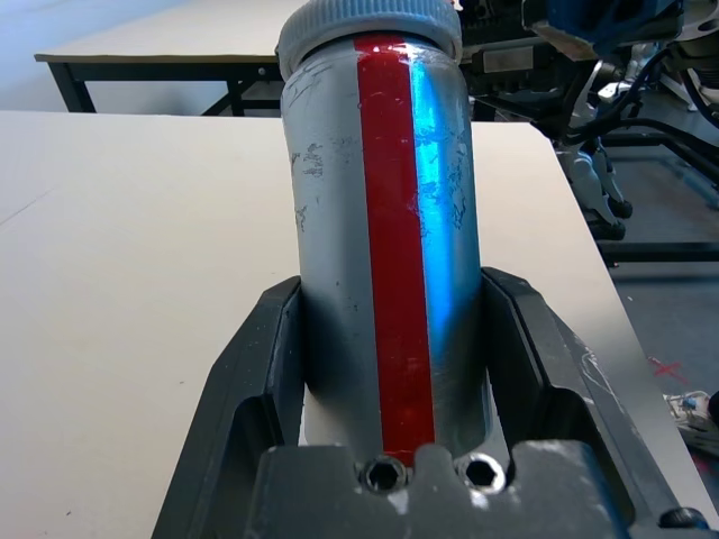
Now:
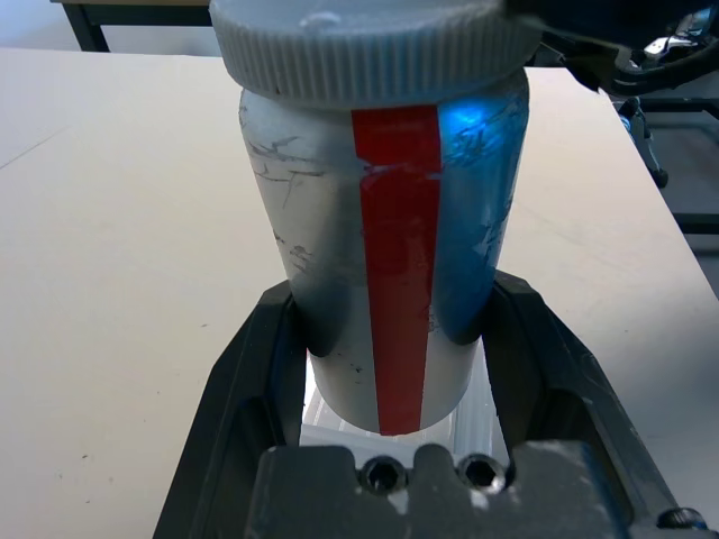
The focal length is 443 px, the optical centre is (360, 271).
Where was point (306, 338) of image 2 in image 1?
on the gripper
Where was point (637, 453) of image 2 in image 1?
on the gripper
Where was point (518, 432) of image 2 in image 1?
on the gripper
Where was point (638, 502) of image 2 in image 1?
on the gripper
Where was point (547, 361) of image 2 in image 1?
on the gripper
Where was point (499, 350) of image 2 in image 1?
on the gripper
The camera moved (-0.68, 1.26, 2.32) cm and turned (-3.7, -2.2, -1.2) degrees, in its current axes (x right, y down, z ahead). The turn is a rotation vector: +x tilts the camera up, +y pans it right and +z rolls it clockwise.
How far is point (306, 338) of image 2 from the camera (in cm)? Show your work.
Same point in image 1: it moves with the camera, so can't triangulate
Depth ≈ 10.9 cm
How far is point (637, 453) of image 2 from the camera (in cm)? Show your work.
Same point in image 1: it moves with the camera, so can't triangulate
Depth ≈ 6.4 cm
